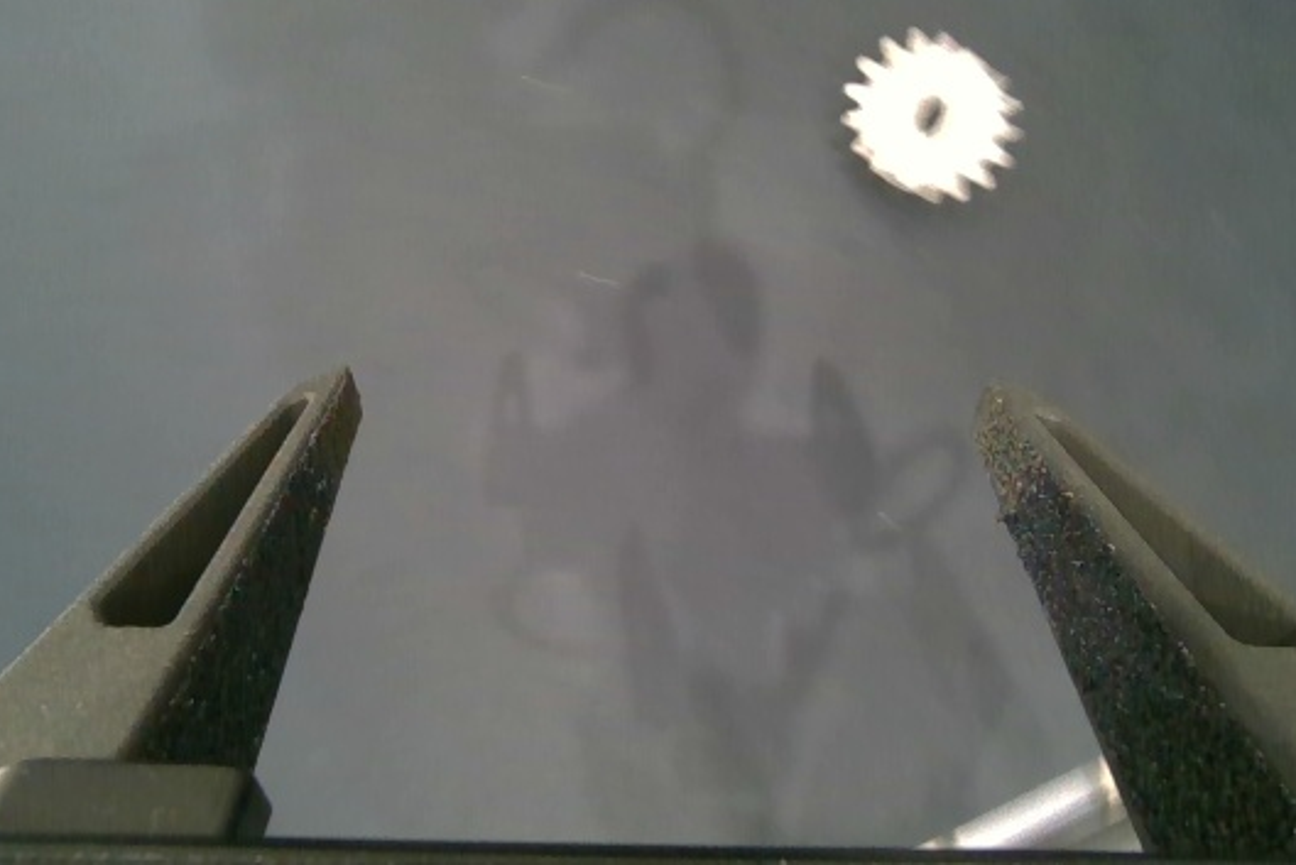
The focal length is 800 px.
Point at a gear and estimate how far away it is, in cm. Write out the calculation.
Pixel: (934, 106)
Opposite edges: (886, 177), (976, 57)
Span in the image = sqrt((976 - 886)^2 + (177 - 57)^2) = 150 px
Real span ≈ 4.2 cm
Depth = focal length * real span / span in the image = 800 * 4.2 / 150 = 22.4 cm
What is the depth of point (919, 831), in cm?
30.3
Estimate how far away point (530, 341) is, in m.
0.275
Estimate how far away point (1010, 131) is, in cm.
23.1
